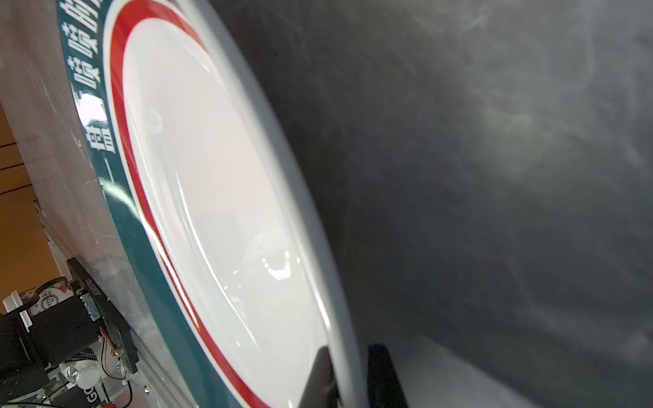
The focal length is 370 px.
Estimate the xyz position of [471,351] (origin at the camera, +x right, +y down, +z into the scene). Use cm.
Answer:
(3.7, 3.4, 9.6)

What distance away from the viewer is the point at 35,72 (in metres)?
0.34

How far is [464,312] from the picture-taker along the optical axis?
0.09m

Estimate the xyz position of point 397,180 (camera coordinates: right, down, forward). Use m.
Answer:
(0.018, -0.006, 0.091)

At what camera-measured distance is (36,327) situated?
475 millimetres

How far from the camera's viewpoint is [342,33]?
8.4 cm

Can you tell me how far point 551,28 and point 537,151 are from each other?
2.0cm

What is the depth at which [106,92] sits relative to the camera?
173 millimetres

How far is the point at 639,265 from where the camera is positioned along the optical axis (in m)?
0.06

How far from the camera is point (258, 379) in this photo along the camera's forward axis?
171 mm

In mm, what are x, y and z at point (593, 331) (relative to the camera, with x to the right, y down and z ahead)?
(52, 23, 71)

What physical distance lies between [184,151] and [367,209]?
0.09 meters

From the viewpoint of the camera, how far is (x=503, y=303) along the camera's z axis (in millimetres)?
83

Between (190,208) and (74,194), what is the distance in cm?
30.2

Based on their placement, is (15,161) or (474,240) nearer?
(474,240)

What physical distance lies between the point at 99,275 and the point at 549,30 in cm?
50.9

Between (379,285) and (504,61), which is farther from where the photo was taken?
(379,285)

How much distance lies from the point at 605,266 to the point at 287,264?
0.09 metres

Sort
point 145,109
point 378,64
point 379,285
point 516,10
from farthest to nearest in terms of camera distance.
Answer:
point 145,109 → point 379,285 → point 378,64 → point 516,10

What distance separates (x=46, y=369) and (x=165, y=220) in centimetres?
40.3

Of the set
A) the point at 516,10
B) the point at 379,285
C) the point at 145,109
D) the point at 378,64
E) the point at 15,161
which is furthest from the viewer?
the point at 15,161

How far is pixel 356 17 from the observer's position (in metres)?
0.08

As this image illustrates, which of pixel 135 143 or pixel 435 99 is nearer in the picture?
pixel 435 99
